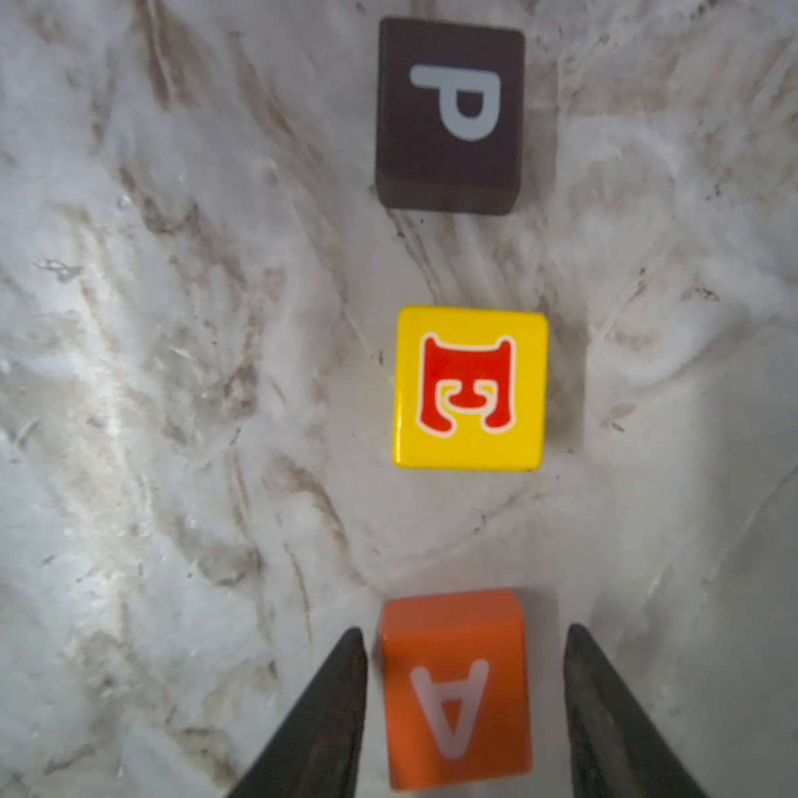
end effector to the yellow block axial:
1.6 cm
